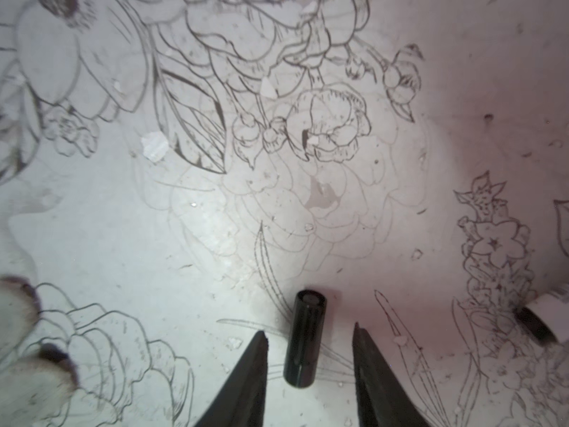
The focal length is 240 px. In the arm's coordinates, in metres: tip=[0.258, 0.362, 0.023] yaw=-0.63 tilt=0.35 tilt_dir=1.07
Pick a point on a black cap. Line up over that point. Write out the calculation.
Black cap: pixel (304, 338)
Going straight down, the gripper lands at: (311, 342)
Offset right in the image: about -0.003 m
Offset up in the image: about 0.002 m
Image right, in the arm's axes = (cos(yaw), sin(yaw)) = (cos(-0.63), sin(-0.63)) = (0.808, -0.589)
Image up, in the arm's axes = (-sin(yaw), cos(yaw)) = (0.589, 0.808)
Move = offset right * image right + offset up * image up = -0.003 * (0.808, -0.589) + 0.002 * (0.589, 0.808) = (-0.001, 0.003) m
Target = tip + move = (0.258, 0.362) + (-0.001, 0.003) = (0.257, 0.365) m
Length of the move = sqrt((-0.001)^2 + 0.003^2) = 0.003 m
Already lined up (within 0.02 m)? 0.003 < 0.02, so yes
